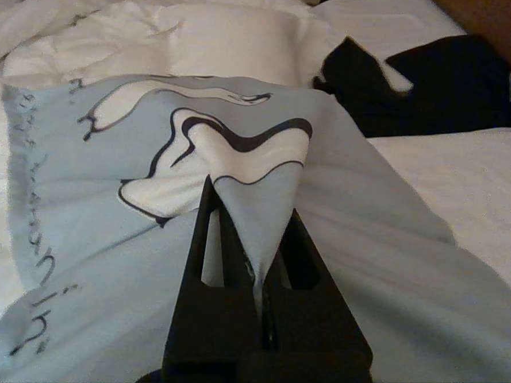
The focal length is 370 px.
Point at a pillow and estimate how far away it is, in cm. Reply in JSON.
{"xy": [231, 39], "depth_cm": 103.0}
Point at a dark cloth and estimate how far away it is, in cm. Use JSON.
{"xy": [457, 100], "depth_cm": 89.5}
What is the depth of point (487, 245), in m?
0.60
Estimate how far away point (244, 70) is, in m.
0.93
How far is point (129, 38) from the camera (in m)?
1.20
